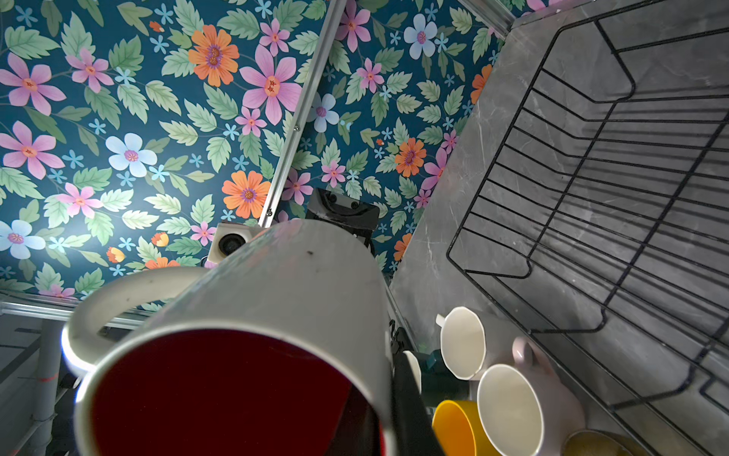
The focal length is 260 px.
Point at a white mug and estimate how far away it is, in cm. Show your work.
Position in the image: (472, 336)
Endpoints: (440, 335), (510, 359)
Size in pixels = sqrt((510 - 440)**2 + (359 - 335)**2) = 74 px
Real size ~ 9.4 cm
Distance = focal length * real size / size in pixels = 260 * 9.4 / 74 = 33.0 cm
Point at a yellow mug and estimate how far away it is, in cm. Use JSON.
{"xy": [456, 421], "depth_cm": 37.2}
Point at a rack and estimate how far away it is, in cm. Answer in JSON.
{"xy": [593, 230], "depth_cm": 33.8}
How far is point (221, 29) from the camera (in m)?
0.527
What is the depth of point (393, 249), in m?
0.821
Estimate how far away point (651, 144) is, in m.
0.306
